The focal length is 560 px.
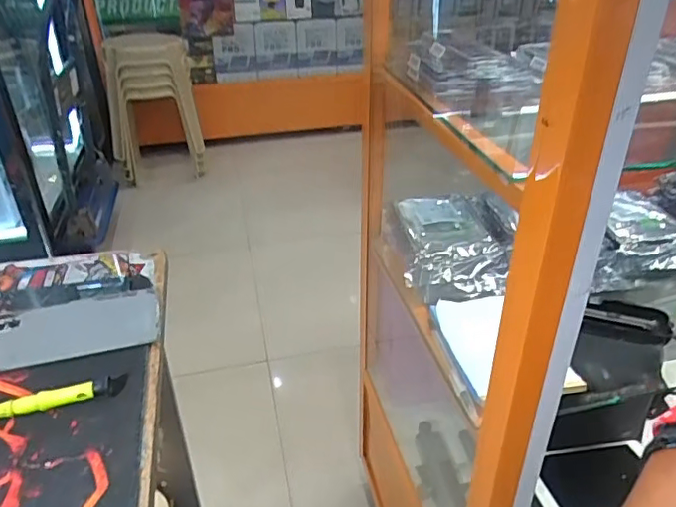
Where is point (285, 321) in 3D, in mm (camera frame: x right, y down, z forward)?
(-171, 224, 1845)

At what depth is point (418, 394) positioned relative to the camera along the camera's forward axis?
0.92m

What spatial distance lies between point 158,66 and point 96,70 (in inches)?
8.39

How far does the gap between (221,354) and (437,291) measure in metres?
1.20

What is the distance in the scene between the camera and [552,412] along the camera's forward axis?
0.46 metres

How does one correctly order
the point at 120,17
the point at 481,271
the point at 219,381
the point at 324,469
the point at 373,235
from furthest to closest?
1. the point at 120,17
2. the point at 219,381
3. the point at 324,469
4. the point at 373,235
5. the point at 481,271

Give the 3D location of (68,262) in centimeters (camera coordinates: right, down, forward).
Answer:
(-26.6, 0.9, 56.0)

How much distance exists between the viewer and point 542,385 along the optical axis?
450 mm

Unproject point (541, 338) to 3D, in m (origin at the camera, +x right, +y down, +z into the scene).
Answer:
(0.156, 0.065, 0.427)

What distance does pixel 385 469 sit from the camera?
100.6 centimetres

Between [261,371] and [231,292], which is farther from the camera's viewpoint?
[231,292]

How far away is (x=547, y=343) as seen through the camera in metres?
0.43

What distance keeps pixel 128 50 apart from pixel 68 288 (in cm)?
168.6

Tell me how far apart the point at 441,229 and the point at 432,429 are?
0.32 m

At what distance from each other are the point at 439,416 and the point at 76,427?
2.036ft

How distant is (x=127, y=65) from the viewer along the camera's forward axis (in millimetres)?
1964

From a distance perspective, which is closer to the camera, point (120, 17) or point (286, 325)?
point (286, 325)

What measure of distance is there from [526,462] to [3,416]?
16.28 inches

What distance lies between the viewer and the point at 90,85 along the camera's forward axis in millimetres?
2009

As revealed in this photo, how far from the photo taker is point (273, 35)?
7.190 ft

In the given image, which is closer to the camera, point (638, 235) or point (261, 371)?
point (638, 235)

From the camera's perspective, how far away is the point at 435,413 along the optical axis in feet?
2.93

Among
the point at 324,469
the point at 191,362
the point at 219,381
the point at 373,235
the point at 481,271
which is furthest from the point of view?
the point at 191,362
